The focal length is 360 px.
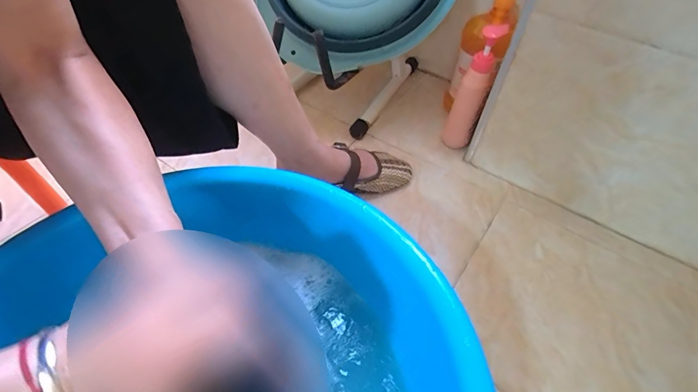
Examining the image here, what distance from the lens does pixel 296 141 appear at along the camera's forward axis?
52.7 centimetres

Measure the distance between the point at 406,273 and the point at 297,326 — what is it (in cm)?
14.6

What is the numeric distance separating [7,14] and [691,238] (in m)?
0.823

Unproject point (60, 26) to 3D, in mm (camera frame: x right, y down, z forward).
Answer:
(-202, -119, 255)

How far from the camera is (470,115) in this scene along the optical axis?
66.8 cm

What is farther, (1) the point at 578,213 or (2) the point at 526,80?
(1) the point at 578,213

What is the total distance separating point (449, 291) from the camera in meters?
0.348

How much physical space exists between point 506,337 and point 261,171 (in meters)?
0.388

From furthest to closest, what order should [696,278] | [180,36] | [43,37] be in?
1. [696,278]
2. [180,36]
3. [43,37]

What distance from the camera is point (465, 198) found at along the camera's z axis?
2.137ft

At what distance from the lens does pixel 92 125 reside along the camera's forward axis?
0.907 feet

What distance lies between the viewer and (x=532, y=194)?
2.142 feet

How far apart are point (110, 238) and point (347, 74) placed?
480mm

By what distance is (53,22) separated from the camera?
24.9 centimetres

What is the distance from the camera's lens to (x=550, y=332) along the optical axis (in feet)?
1.621

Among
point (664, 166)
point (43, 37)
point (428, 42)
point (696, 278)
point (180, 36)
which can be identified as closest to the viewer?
point (43, 37)

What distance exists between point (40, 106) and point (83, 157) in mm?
51

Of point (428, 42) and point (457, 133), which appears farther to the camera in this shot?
point (428, 42)

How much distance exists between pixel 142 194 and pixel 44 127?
90 millimetres

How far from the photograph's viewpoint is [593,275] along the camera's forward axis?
56.0 cm

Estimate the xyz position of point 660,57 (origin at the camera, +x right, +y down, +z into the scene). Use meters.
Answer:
(0.360, -0.160, 0.422)

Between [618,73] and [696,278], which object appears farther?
[696,278]

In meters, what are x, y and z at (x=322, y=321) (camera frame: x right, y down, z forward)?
(-0.031, 0.150, 0.434)
